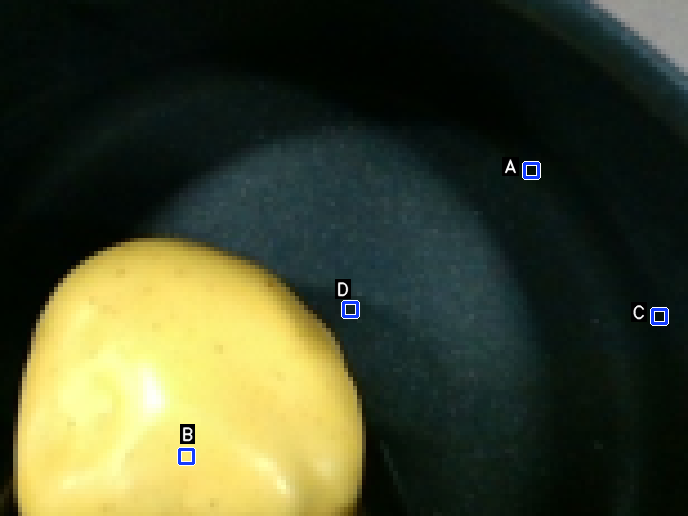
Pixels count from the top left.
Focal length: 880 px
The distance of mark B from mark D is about 8 cm.
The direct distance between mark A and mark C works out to 4 cm.
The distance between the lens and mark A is 18 cm.
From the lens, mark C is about 17 cm away.
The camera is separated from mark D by 19 cm.
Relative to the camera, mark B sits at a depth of 12 cm.
